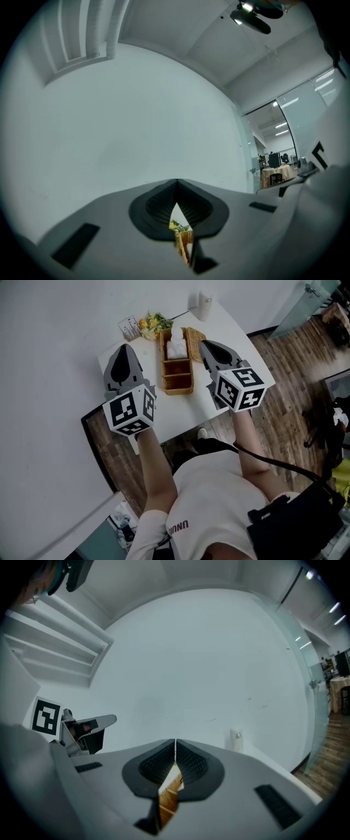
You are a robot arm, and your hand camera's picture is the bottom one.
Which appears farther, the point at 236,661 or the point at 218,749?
the point at 236,661

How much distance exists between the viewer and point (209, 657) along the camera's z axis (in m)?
0.462

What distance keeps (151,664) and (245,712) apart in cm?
69.0

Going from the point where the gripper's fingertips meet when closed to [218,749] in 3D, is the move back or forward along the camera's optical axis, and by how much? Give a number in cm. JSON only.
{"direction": "back", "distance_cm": 3.6}

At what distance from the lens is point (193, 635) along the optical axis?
1.609ft

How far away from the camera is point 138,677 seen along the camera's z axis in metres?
0.574

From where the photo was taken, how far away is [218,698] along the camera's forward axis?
440 millimetres

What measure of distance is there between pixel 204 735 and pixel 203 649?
536 mm

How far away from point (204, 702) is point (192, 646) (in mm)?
378

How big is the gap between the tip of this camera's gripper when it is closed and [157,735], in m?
0.462

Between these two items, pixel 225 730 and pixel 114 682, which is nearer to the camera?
pixel 225 730

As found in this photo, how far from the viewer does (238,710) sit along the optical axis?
0.409m

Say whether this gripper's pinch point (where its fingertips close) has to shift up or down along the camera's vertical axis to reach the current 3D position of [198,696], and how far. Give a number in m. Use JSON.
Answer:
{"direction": "up", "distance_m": 0.068}

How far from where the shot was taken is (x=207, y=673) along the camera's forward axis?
1.520 feet

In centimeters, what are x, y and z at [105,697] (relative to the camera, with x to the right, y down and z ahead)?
(-68.5, -1.5, 66.4)

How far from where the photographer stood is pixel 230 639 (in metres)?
0.429

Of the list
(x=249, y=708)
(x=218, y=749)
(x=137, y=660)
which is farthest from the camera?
(x=137, y=660)

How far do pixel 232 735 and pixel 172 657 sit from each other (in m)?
0.564

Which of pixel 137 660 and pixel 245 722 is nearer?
pixel 245 722

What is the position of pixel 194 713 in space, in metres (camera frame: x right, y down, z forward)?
(0.110, 0.087, 0.470)

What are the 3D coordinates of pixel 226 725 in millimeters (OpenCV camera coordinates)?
(293, 156, 422)

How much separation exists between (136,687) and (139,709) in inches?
6.44

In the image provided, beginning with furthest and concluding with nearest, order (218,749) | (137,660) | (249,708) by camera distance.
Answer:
1. (137,660)
2. (249,708)
3. (218,749)

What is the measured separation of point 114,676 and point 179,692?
636 mm

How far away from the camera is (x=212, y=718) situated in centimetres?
44.4

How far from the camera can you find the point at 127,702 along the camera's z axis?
588mm

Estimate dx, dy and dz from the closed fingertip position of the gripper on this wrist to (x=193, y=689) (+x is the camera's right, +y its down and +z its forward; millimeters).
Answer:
(112, -107, 372)
